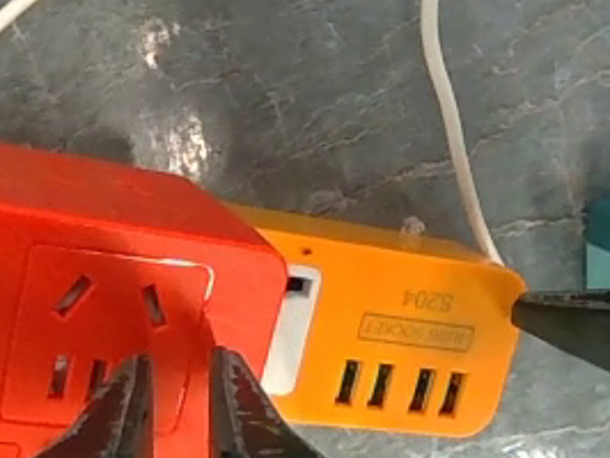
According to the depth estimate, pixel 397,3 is 24.8 cm from the camera.
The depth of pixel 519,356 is 29.0 cm.
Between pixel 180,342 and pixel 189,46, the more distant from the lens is pixel 189,46.
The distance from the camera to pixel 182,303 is 14.9 cm.
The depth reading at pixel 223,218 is 16.6 cm.
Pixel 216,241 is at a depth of 14.9 cm.
